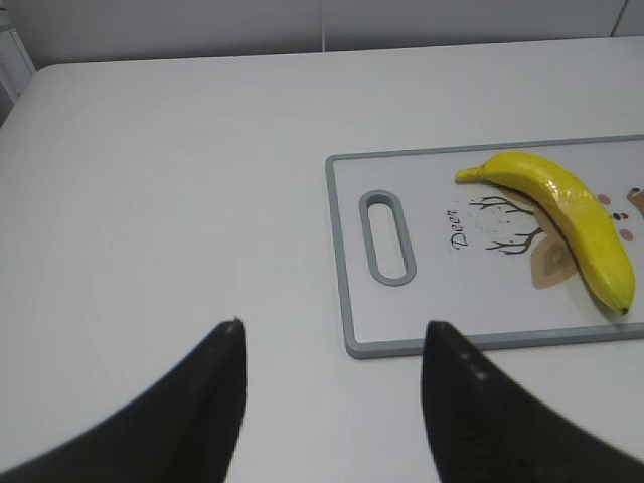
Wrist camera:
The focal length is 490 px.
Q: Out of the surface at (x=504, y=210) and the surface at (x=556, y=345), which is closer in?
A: The surface at (x=556, y=345) is in front.
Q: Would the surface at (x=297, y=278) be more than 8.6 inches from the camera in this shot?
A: Yes.
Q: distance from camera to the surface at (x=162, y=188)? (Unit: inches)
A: About 19.7 inches.
